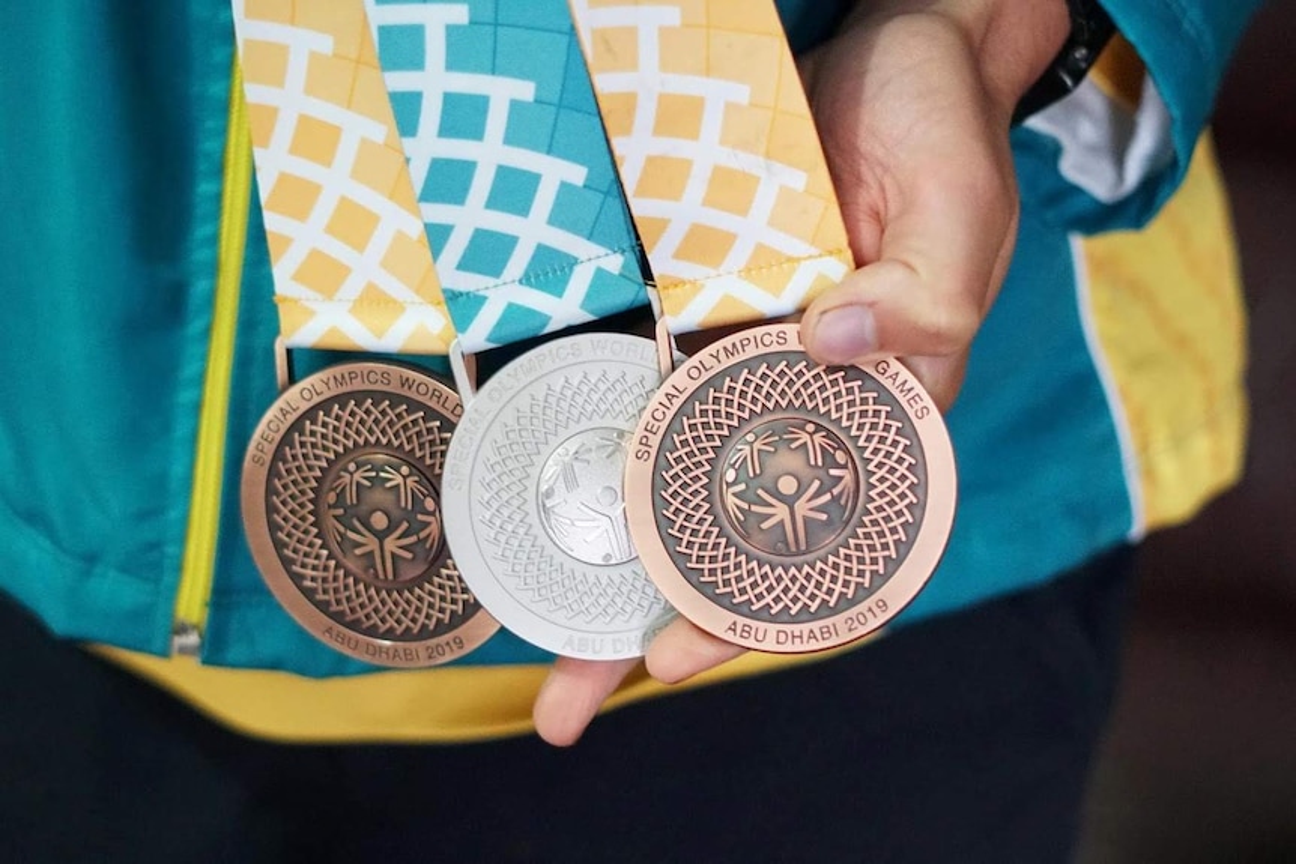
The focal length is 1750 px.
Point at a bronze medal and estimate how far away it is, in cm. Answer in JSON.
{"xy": [788, 493], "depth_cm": 42.3}
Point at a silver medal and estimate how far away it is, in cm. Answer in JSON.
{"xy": [557, 496], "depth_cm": 43.9}
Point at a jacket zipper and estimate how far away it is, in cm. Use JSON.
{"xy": [217, 385], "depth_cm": 45.8}
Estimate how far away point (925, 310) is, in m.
0.408
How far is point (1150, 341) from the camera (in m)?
0.551
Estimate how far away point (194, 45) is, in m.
0.435
